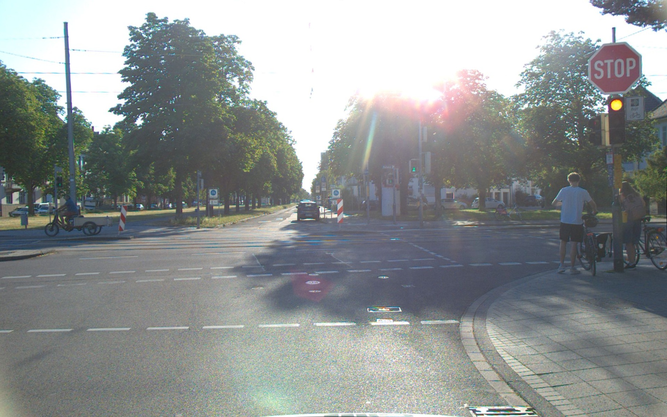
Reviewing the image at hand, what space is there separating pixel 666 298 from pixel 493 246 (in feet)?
27.8

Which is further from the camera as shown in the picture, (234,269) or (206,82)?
(206,82)

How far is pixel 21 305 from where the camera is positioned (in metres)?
8.47

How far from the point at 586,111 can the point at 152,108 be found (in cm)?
2789

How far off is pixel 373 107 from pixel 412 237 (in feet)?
85.4

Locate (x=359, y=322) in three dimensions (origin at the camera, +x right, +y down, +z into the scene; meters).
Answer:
(0.26, 1.44, 7.21)

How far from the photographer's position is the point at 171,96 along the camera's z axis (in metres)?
38.5

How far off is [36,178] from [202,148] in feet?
143

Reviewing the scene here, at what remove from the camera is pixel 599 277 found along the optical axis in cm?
980

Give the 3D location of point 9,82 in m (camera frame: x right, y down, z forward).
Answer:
(-32.58, -11.58, 55.42)

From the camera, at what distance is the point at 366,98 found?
44978 millimetres

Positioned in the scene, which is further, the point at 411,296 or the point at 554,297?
the point at 411,296

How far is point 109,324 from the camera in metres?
7.14

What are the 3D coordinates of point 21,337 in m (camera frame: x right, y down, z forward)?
(-3.67, 1.47, 6.49)

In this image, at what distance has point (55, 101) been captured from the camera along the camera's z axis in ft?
221

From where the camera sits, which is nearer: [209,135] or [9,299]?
[9,299]

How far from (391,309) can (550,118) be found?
2840 cm

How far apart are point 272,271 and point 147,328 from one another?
5025 mm

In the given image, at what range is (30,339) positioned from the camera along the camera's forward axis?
20.7 feet

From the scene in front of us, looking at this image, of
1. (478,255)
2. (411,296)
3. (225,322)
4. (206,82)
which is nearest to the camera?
(225,322)

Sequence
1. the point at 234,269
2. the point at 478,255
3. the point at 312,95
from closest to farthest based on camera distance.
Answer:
the point at 234,269, the point at 478,255, the point at 312,95

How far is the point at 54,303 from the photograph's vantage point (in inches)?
338

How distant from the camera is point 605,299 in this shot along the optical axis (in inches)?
308
